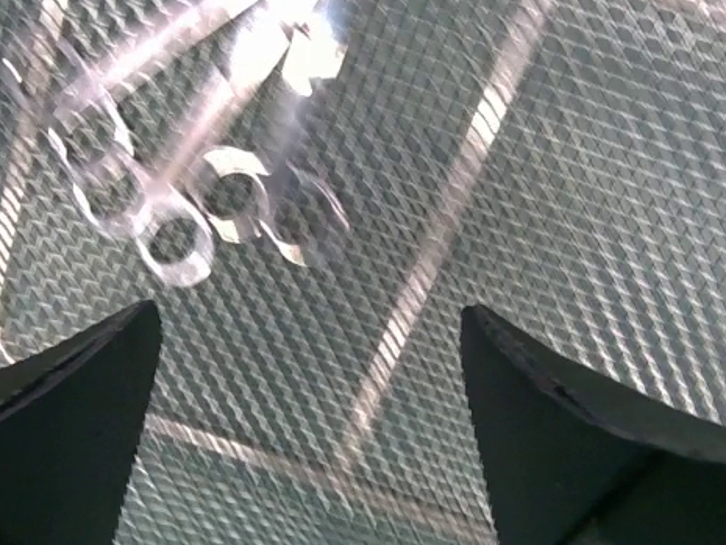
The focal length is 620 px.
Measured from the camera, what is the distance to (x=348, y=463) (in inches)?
9.67

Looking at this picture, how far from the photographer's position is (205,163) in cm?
21.1

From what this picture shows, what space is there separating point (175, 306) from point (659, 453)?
191 millimetres

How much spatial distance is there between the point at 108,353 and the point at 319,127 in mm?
119

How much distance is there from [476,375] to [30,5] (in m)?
0.184

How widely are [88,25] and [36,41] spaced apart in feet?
0.061

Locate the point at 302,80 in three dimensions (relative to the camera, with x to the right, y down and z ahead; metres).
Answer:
(-0.021, -0.064, 0.202)

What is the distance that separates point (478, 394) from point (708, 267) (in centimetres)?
13.1

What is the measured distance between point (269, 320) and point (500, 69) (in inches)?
4.71

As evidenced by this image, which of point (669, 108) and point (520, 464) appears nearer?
point (520, 464)

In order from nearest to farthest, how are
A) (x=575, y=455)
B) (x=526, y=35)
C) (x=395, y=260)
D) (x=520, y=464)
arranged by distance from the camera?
(x=575, y=455) < (x=520, y=464) < (x=526, y=35) < (x=395, y=260)

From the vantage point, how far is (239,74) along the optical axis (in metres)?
0.202

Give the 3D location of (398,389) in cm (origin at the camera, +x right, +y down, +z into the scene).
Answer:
(1.3, 4.4, 23.6)

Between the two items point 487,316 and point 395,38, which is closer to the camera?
point 487,316

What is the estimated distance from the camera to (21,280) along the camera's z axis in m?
0.224

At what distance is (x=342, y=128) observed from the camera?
0.207 metres

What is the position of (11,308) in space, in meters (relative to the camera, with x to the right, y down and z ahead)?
(-0.135, 0.014, 0.228)

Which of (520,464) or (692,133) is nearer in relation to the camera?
(520,464)

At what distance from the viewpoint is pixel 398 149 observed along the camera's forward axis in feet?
0.687

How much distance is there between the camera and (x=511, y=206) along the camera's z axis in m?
0.215

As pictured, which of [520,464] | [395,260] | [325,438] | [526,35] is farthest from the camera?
[325,438]

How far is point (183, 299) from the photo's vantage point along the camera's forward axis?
22.6 centimetres

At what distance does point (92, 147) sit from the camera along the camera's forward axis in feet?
0.687
